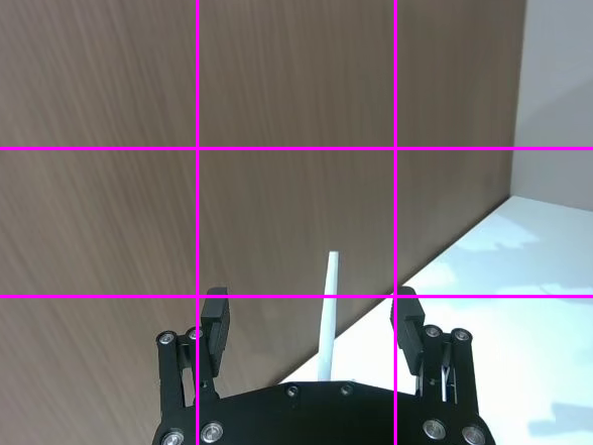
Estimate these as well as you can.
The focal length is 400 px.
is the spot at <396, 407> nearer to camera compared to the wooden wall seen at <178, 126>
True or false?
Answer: True
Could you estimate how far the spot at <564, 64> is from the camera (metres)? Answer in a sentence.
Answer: It's about 0.549 m away.
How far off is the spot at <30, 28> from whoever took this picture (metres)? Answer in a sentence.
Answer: I'd say 0.210 m.
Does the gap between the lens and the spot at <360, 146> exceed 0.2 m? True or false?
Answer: True
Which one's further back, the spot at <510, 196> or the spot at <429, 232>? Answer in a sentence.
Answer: I think the spot at <510, 196>.
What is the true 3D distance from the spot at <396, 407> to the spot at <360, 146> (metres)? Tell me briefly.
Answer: Straight line: 0.314 m.
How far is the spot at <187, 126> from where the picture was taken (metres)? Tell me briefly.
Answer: About 0.283 m.
